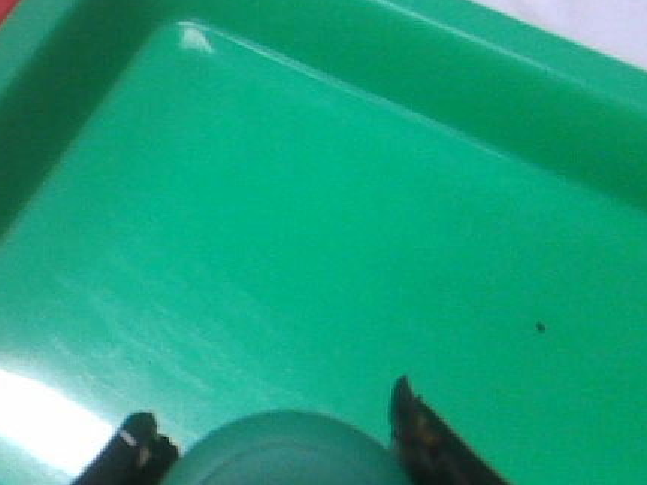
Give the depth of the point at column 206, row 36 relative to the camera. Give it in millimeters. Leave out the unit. 241
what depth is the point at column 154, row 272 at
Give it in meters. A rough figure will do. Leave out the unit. 0.21
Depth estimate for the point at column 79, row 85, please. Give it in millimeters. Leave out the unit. 217
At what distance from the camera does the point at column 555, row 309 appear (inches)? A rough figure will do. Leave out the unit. 8
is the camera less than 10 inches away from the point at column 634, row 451 yes
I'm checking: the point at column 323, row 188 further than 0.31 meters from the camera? no
